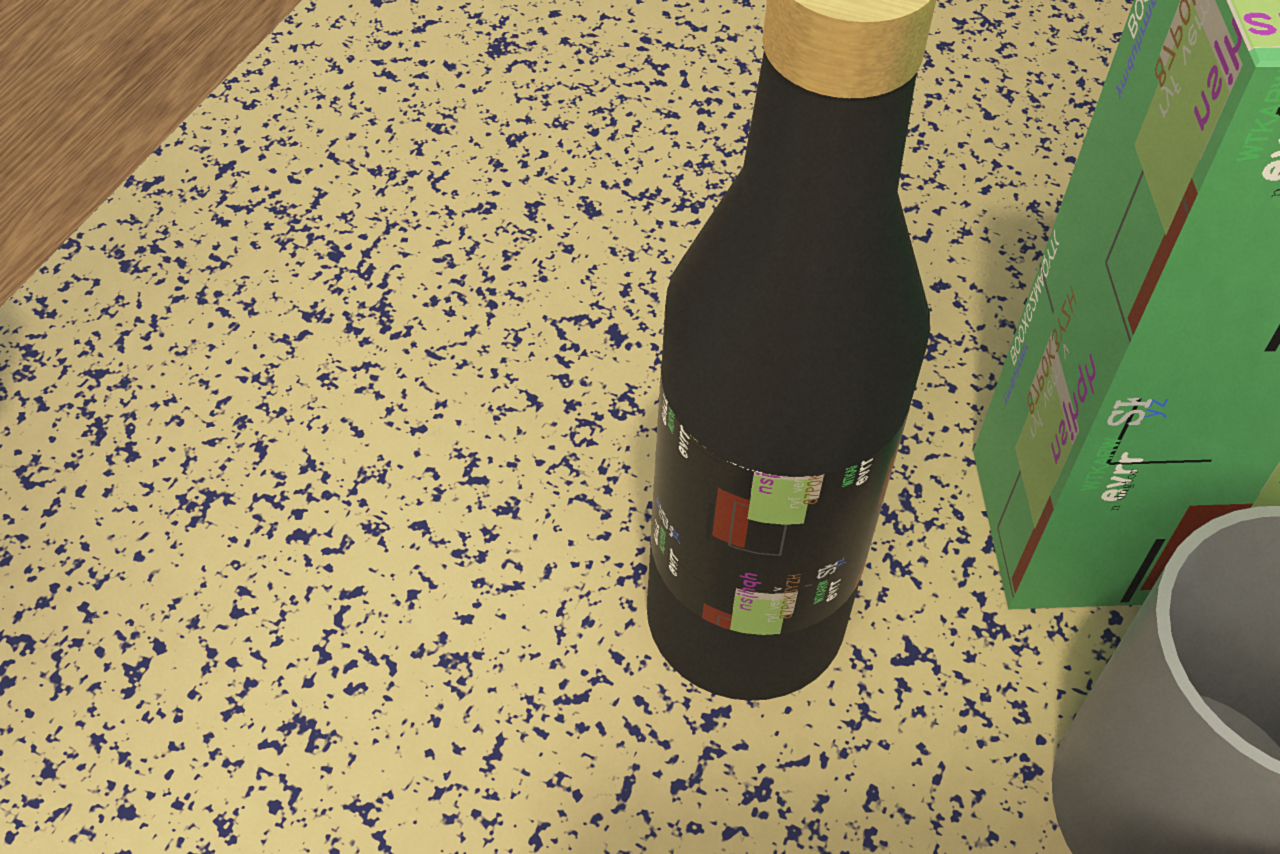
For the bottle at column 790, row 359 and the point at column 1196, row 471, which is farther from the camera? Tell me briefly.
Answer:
The point at column 1196, row 471, it's more distant.
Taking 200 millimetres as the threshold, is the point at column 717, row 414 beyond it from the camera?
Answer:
yes
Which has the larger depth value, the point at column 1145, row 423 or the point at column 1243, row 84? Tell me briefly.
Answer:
The point at column 1145, row 423.
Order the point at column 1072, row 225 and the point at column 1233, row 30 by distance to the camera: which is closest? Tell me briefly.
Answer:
The point at column 1233, row 30 is nearer.
